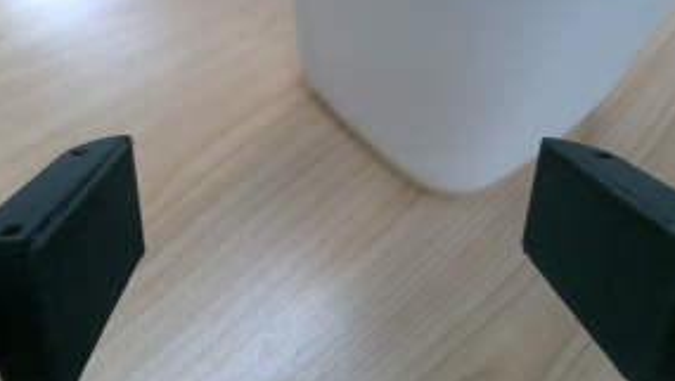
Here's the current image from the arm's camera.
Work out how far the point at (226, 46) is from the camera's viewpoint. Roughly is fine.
24 centimetres.

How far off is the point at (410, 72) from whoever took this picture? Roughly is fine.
15 centimetres.

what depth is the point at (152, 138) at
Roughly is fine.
21 centimetres.

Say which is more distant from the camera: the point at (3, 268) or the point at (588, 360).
The point at (588, 360).

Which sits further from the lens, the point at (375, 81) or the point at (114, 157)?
The point at (375, 81).

